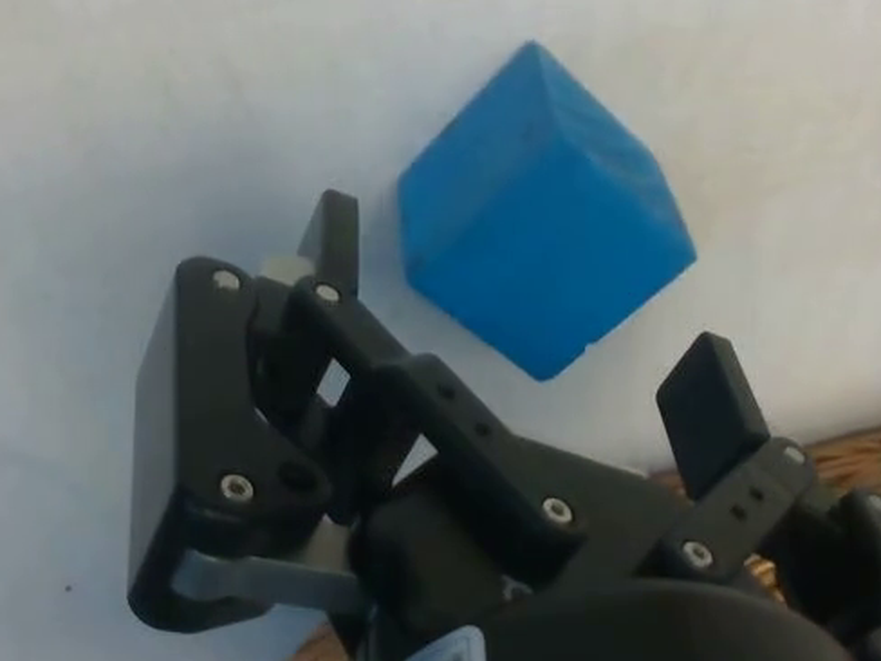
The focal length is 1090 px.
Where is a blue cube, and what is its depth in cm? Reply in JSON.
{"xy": [546, 228], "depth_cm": 23.9}
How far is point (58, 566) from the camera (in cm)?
38.9
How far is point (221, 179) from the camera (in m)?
0.290
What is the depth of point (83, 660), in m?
0.424
